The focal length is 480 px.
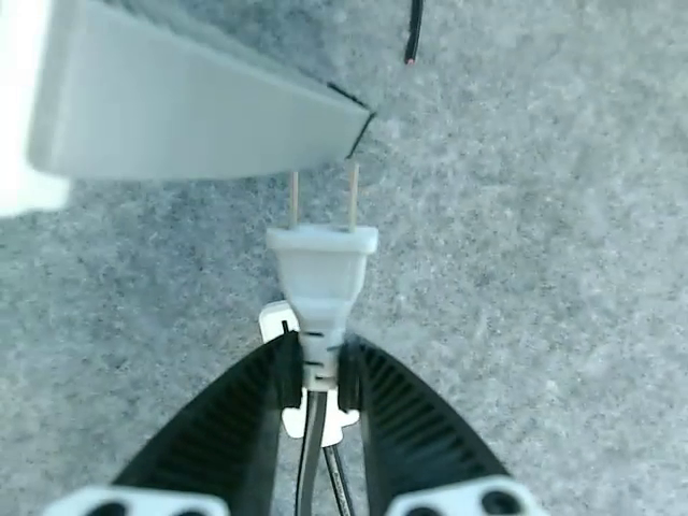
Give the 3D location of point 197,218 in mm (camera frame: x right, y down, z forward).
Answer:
(-62, -15, 187)

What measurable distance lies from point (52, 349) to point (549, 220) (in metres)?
0.197

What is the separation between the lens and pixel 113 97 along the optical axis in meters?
0.062

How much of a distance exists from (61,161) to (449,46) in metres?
0.174

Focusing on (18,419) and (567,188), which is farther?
(567,188)

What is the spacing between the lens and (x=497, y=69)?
0.204m

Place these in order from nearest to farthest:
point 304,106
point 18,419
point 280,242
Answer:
point 304,106 → point 280,242 → point 18,419

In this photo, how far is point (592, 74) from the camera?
20.8cm

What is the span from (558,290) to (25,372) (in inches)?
8.07

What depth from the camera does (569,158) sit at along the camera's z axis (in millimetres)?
205

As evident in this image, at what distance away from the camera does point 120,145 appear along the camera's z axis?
0.067m

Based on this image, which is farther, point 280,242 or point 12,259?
point 12,259

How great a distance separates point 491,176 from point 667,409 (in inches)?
4.87

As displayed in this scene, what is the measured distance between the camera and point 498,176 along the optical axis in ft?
0.661

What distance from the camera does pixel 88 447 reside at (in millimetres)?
173

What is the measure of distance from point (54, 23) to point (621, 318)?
21.6 centimetres

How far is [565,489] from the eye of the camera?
0.200m

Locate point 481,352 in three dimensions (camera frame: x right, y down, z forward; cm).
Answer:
(5.1, 3.8, 19.8)

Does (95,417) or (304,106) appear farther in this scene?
(95,417)

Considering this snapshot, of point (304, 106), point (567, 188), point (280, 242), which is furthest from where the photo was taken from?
point (567, 188)

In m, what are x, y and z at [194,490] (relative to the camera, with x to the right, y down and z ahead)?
(-0.026, 0.037, 0.078)

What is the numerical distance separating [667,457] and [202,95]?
0.231 metres

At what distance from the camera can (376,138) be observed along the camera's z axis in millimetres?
197
